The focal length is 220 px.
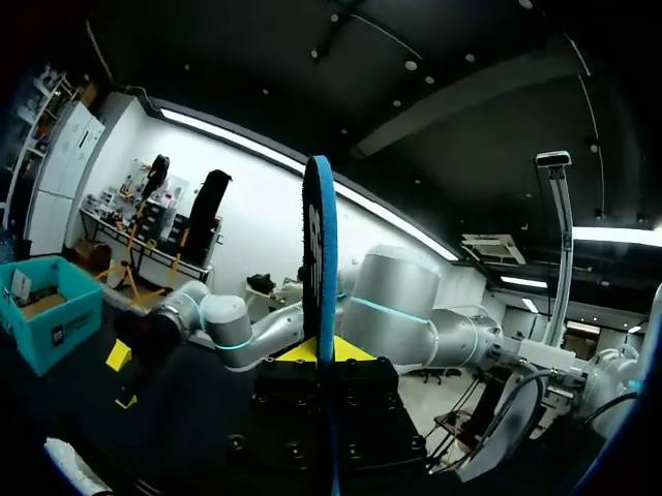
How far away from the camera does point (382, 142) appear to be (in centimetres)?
241.0

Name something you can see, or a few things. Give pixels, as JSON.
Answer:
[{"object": "insole", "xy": [320, 289]}]

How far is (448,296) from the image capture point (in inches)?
173.24

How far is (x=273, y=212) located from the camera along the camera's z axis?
10.136 feet

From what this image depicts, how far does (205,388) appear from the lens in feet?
1.673

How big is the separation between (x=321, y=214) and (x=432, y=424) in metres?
2.865

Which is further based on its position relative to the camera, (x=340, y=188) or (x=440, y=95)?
(x=340, y=188)

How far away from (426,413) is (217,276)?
3.336 metres

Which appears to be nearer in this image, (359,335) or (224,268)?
(359,335)

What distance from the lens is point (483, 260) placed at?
369.1 centimetres

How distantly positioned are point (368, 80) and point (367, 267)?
2.441 m

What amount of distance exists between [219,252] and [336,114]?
253.0cm

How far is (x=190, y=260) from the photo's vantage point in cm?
218.7

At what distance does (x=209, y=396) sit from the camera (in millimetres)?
483

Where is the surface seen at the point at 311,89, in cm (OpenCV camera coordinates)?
(-22.1, -211.5, 222.7)

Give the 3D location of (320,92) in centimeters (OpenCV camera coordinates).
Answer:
(-11.4, -206.7, 224.6)

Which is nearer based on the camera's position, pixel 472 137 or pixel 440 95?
pixel 440 95

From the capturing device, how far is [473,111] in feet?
4.920
